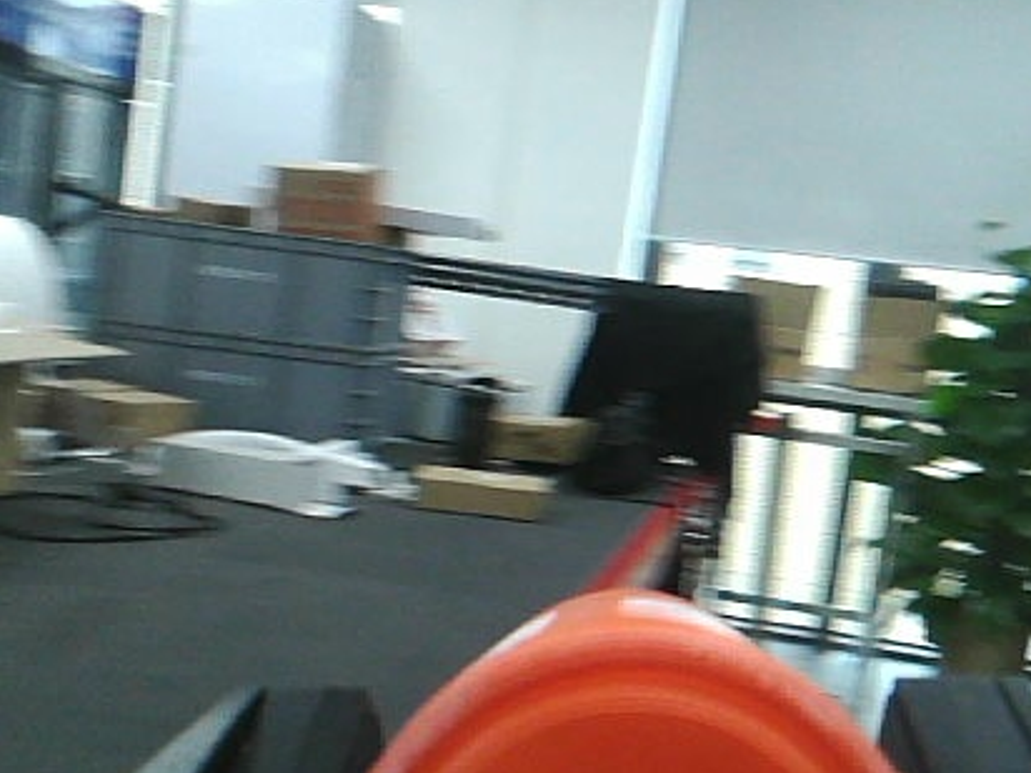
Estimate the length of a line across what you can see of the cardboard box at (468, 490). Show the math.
Real span ~ 15.8 cm
Edges: (420, 485), (546, 500)
Span in pixels = sqrt((546 - 420)**2 + (500 - 485)**2) = 127 px
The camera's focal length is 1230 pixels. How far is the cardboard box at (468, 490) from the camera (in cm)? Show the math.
Distance = focal length * real span / span in pixels = 1230 * 15.8 / 127 = 153.0 cm
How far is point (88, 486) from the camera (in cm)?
157.4
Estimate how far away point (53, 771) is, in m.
0.814
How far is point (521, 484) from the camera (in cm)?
157.3
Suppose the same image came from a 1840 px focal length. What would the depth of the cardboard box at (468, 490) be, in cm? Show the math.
Distance = focal length * real span / span in pixels = 1840 * 15.8 / 127 = 228.9 cm
